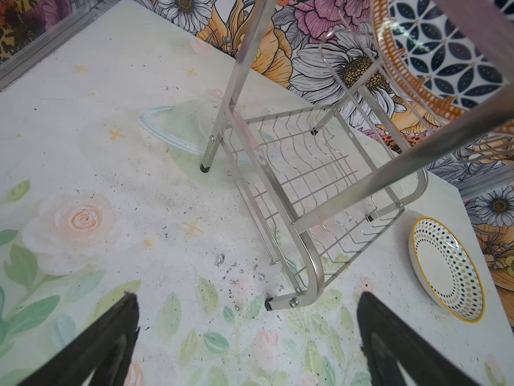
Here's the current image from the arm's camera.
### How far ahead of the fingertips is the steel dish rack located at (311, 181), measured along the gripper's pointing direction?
~0.370 m

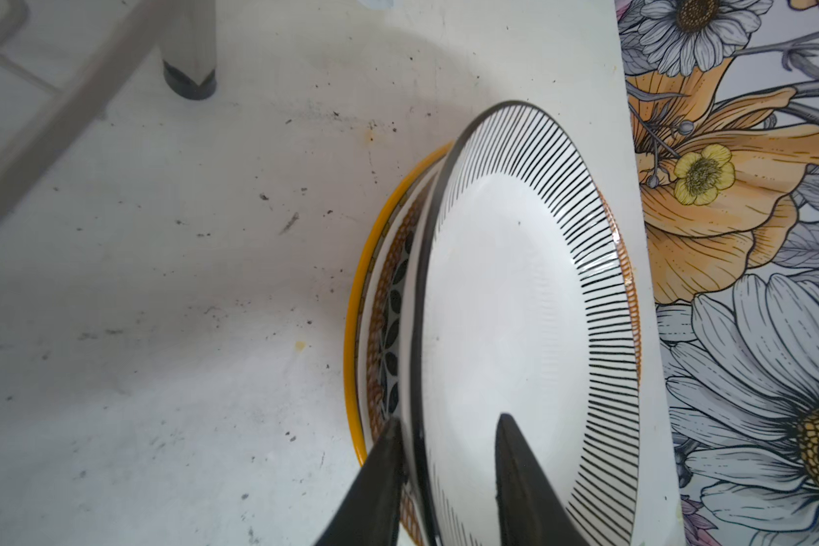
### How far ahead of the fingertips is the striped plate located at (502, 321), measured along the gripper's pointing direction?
~0.090 m

